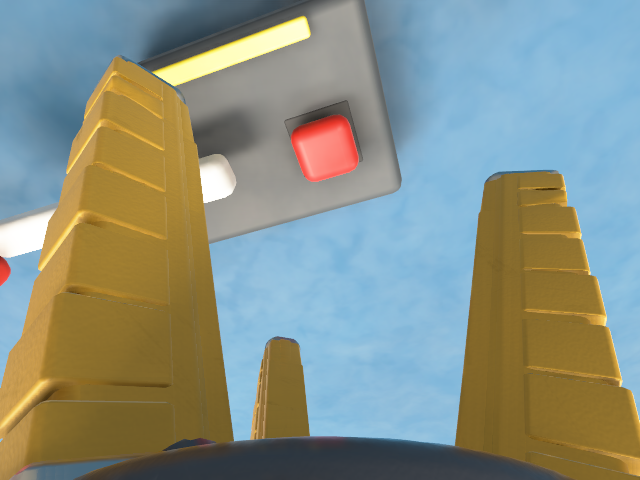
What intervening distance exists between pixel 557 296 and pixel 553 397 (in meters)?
0.02

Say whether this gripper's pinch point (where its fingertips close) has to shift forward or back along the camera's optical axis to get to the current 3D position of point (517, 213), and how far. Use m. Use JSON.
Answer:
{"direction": "back", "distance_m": 0.035}

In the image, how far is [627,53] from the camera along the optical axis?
247 mm

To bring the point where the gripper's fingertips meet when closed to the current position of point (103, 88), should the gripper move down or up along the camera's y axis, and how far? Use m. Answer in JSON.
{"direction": "up", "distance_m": 0.033}

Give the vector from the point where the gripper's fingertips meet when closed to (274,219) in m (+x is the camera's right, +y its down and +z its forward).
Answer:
(-0.030, -0.011, 0.118)

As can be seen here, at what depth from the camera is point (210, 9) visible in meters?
0.23

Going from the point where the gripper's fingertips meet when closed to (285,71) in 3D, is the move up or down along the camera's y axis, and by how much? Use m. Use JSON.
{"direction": "up", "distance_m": 0.087}

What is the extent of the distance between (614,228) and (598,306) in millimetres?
326

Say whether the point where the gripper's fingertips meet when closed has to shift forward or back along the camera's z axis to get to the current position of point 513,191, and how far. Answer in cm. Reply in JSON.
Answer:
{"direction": "back", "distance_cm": 2.7}

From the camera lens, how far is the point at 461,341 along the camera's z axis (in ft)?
1.34

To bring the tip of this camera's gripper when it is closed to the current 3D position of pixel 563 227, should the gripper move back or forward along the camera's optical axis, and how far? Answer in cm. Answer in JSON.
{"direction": "back", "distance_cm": 4.5}

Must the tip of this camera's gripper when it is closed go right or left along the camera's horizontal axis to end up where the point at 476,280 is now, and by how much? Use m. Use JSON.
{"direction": "right", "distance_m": 0.037}

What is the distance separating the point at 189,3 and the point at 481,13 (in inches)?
7.12

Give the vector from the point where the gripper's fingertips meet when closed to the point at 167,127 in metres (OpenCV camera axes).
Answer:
(-0.035, -0.023, -0.048)

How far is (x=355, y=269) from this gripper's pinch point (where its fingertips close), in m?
0.22

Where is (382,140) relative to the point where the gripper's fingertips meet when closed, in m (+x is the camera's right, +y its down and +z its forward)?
(0.038, -0.056, 0.087)

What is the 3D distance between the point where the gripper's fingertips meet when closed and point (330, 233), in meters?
0.19

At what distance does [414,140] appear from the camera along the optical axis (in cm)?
27.9

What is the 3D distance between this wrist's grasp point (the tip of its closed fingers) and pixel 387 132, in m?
0.11

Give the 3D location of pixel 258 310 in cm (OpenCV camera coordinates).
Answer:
(-6.2, 7.2, 37.9)
